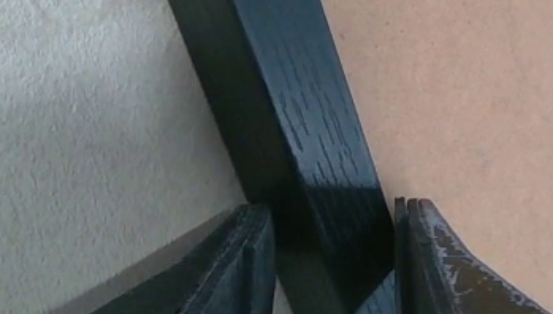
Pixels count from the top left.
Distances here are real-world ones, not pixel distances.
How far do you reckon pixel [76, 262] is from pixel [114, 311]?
5.0 cm

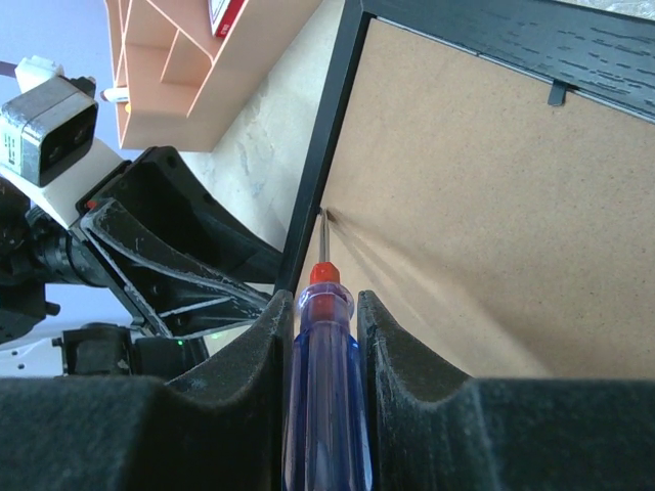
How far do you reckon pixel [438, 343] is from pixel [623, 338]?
6.9 cm

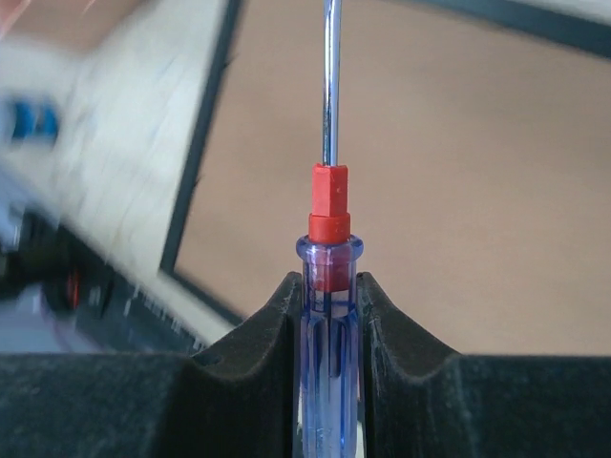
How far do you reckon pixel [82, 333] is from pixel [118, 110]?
31.9 cm

